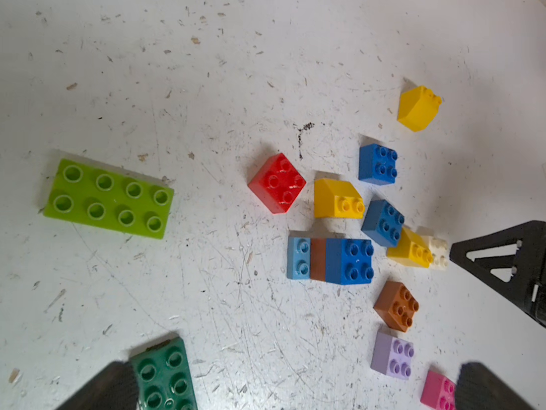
**What is the distance between the camera and the blue brick seen at (375, 157), in cm? Just the number.**
31.4

**how wide would u say the blue brick seen at (375, 157) is
I need it in cm. Just the number.**
3.6

